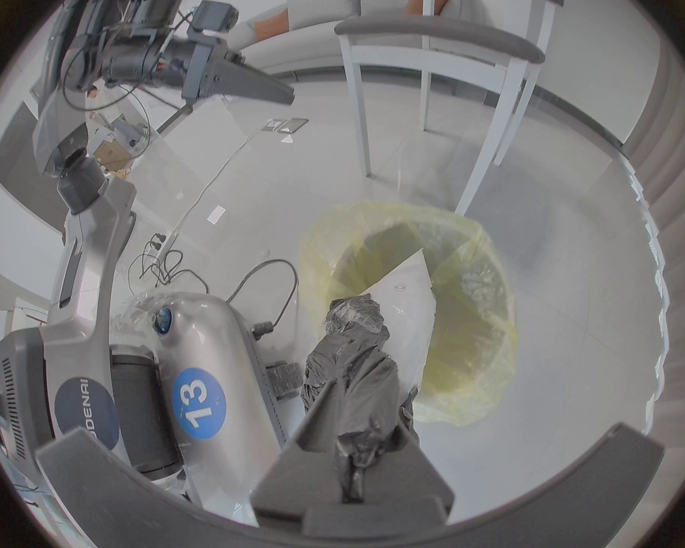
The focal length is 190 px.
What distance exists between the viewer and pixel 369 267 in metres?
0.266

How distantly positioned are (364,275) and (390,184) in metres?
0.438

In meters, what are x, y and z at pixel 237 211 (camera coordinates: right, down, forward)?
(-0.405, -0.242, 0.679)

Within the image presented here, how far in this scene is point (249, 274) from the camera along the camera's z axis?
56.4cm

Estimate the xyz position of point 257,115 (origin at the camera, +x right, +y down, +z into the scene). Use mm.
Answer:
(-566, -1042, 1010)

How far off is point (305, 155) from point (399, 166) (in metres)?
0.383

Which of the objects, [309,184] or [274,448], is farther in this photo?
[309,184]

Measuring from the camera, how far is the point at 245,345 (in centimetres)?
26.9

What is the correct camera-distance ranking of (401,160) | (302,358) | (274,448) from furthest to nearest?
(401,160) → (302,358) → (274,448)

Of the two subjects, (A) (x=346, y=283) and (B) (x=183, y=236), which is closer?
(A) (x=346, y=283)

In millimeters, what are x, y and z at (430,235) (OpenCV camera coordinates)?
(110, -48, 228)

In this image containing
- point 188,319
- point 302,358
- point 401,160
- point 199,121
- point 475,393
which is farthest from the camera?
point 199,121

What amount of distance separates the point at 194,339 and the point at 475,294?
394mm

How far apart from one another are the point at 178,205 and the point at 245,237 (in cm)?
61.6

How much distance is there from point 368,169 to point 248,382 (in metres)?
0.641

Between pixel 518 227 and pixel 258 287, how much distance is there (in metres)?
0.787

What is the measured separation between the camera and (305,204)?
2.014ft

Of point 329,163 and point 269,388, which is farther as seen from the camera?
point 329,163

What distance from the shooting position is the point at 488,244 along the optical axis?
0.197 m

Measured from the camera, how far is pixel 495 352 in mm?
166

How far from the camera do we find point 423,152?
23.76 inches

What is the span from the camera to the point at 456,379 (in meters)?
0.178

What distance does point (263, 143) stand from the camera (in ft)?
2.740
